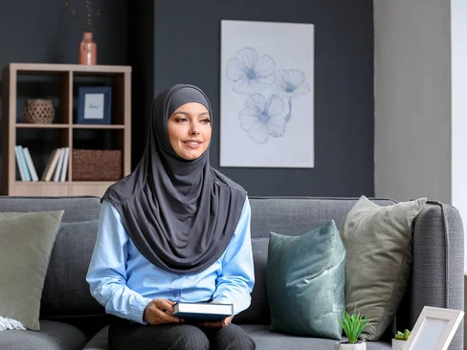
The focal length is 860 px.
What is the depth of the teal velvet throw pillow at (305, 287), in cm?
283.6
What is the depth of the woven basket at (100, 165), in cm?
566.4
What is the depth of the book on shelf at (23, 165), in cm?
562.5
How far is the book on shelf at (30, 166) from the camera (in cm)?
564.5
